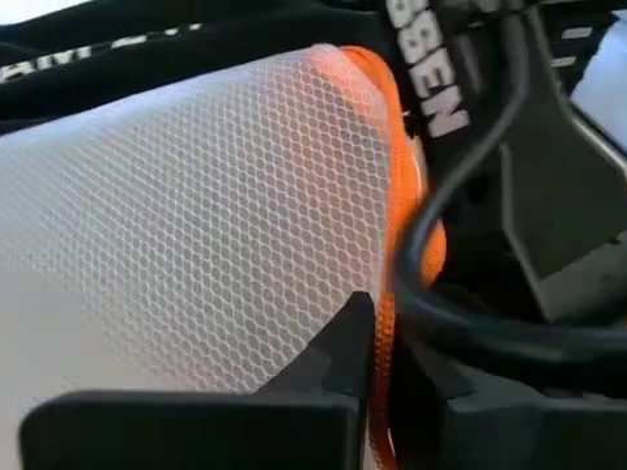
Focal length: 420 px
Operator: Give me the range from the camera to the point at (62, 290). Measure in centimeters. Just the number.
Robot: 15.6
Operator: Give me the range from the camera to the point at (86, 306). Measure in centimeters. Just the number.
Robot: 15.1
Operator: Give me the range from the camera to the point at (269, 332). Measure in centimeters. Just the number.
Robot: 12.8
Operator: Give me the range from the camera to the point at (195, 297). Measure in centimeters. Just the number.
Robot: 14.0
